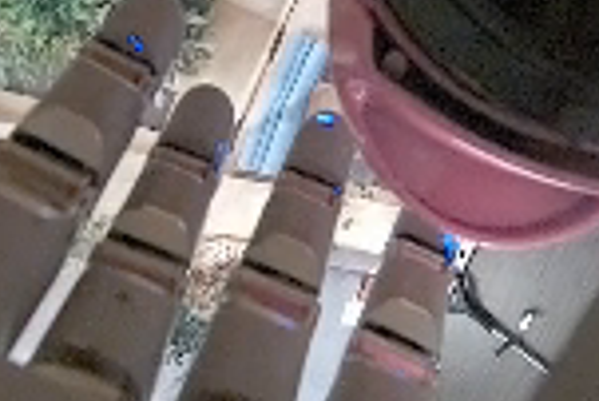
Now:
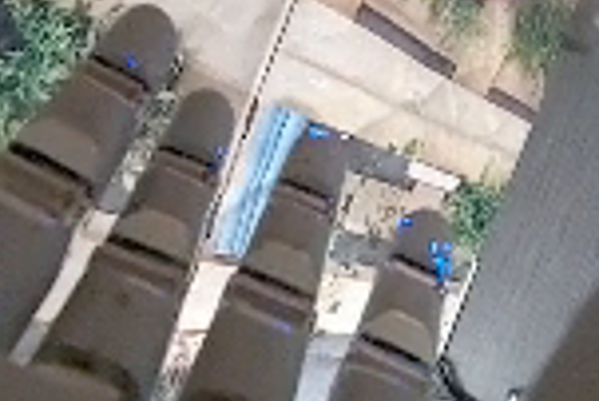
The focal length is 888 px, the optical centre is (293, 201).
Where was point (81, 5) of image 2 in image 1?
out of view
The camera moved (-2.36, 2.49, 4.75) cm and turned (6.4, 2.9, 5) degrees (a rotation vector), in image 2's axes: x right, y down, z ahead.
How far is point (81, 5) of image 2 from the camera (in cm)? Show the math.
Match in image 1: out of view, so can't triangulate
Depth ≈ 54.1 cm
